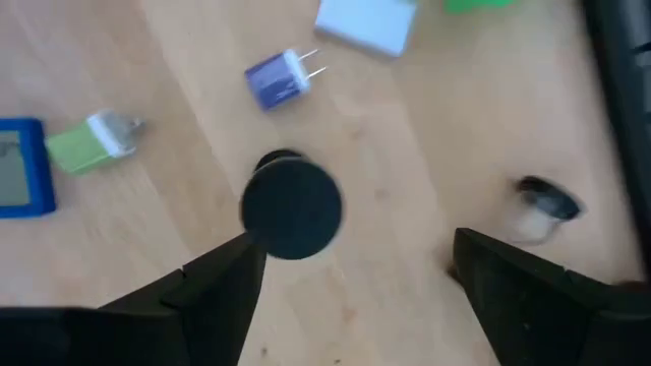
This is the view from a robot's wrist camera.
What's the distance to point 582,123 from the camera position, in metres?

0.270 metres

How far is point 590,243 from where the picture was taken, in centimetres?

28.6 centimetres

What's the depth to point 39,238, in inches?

8.8 inches

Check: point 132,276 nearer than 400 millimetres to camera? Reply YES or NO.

YES

